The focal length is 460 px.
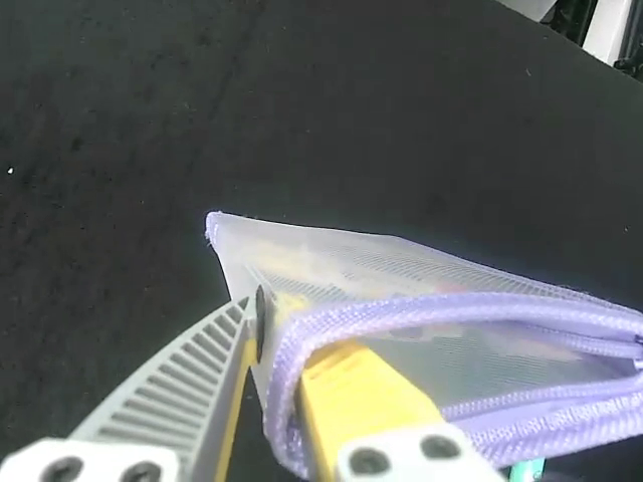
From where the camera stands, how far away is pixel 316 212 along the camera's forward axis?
311mm

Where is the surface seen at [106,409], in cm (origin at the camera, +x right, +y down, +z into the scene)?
(-3.8, 3.2, 8.5)

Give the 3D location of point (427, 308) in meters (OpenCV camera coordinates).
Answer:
(0.031, 0.019, 0.120)

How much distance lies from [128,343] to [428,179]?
229 millimetres

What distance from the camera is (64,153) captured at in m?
0.28

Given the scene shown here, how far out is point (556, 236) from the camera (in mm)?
343

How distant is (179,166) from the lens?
0.30 metres

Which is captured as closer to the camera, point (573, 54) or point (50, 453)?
point (50, 453)

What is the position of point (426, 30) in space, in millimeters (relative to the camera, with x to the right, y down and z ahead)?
(85, -150, 337)

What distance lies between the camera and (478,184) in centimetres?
33.5

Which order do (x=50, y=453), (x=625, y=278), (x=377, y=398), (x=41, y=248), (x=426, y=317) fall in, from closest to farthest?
(x=50, y=453) → (x=377, y=398) → (x=426, y=317) → (x=41, y=248) → (x=625, y=278)

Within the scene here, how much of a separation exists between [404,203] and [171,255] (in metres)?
0.16

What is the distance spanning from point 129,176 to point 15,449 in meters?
0.17

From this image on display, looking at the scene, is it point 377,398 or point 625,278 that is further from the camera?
point 625,278

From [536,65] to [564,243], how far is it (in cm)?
13.7

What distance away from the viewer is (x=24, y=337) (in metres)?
0.27

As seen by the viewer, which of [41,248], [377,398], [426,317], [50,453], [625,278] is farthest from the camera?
[625,278]

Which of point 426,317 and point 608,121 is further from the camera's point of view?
point 608,121

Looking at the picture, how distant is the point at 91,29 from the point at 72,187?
10.3cm

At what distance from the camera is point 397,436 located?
0.08 metres

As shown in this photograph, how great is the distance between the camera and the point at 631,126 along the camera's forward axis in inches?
14.26

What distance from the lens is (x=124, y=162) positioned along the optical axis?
29.1 centimetres

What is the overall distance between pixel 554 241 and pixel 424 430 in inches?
12.25
